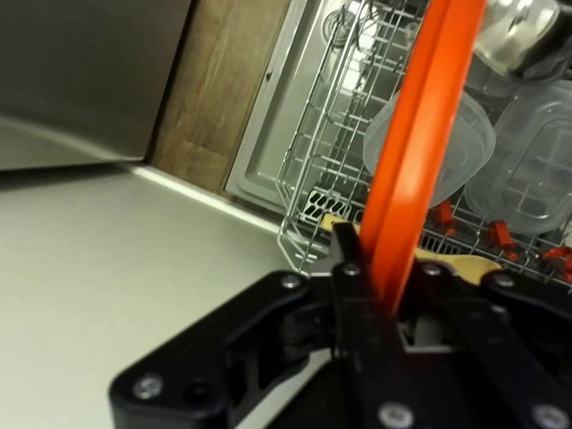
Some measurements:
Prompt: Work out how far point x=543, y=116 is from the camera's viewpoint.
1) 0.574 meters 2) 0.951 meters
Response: 1

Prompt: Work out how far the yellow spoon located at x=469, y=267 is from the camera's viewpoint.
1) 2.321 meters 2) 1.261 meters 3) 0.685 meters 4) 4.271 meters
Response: 3

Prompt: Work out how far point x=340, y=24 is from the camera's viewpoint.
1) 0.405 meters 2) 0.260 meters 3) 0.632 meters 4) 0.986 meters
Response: 4

